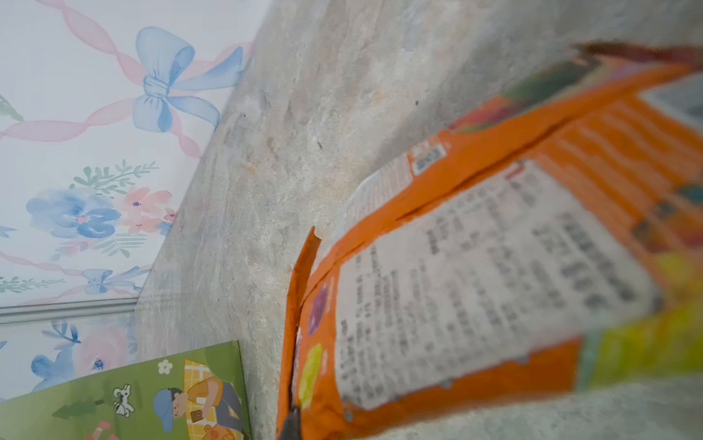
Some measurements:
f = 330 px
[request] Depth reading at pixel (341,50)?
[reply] Approximately 0.262 m
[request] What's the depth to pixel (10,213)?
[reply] Approximately 0.453 m
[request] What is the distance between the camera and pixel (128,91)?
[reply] Approximately 0.383 m
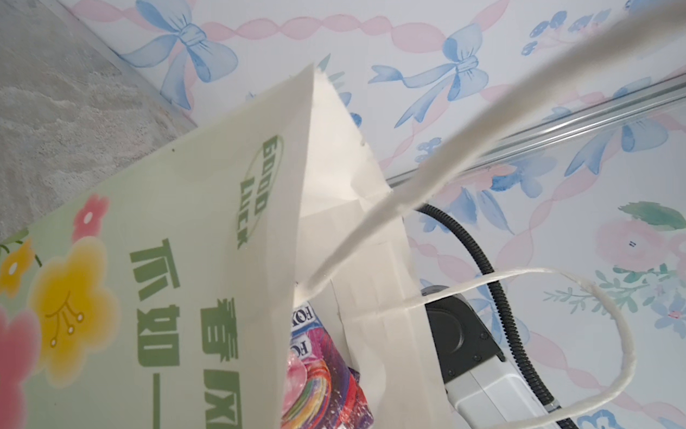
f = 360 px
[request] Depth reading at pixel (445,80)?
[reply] Approximately 0.653 m
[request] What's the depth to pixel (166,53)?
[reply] Approximately 0.468 m
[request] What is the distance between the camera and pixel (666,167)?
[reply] Approximately 0.764 m
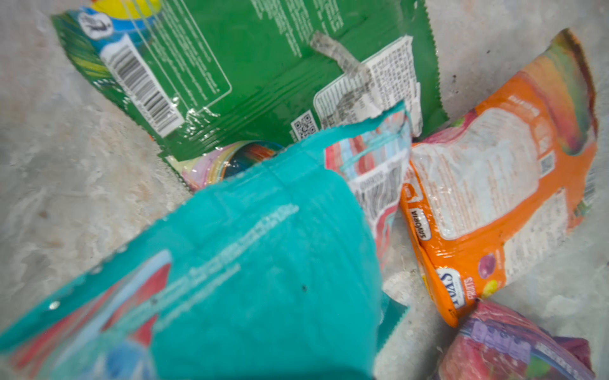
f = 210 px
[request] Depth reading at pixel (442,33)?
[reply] Approximately 0.149 m
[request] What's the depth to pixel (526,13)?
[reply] Approximately 0.156 m
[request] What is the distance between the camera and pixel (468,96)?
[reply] Approximately 0.155 m
